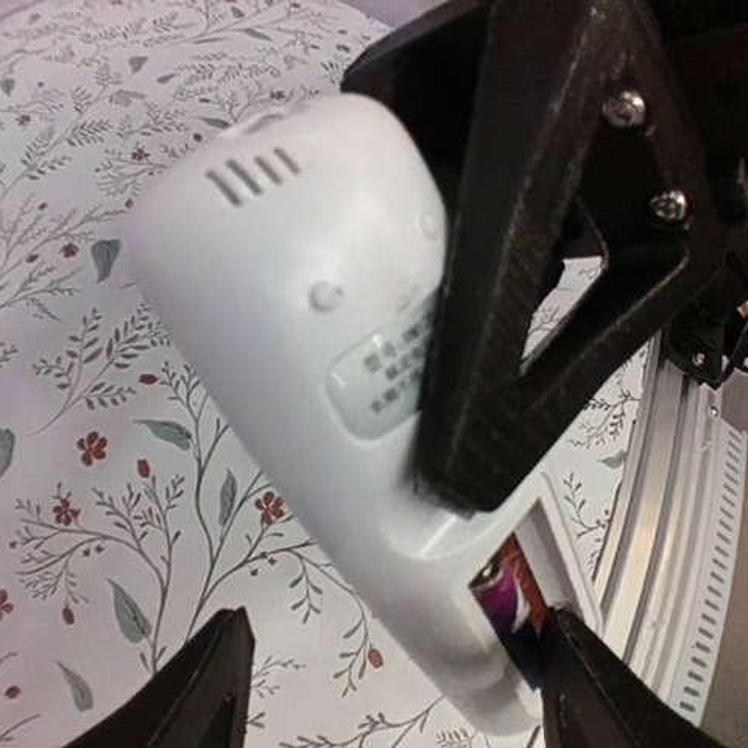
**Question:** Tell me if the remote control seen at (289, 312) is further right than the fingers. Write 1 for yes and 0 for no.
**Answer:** 0

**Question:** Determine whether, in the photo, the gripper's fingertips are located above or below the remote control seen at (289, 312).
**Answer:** In the photo, the gripper's fingertips are below the remote control seen at (289, 312).

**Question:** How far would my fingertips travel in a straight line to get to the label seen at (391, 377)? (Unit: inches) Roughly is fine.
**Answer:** Roughly 2in.

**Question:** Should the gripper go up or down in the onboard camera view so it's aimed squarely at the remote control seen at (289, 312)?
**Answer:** Up.

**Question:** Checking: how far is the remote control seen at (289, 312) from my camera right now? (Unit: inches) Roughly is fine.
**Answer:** The camera is 2in from the remote control seen at (289, 312).

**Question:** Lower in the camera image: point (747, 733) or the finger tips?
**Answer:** Point (747, 733) is lower in the camera image.

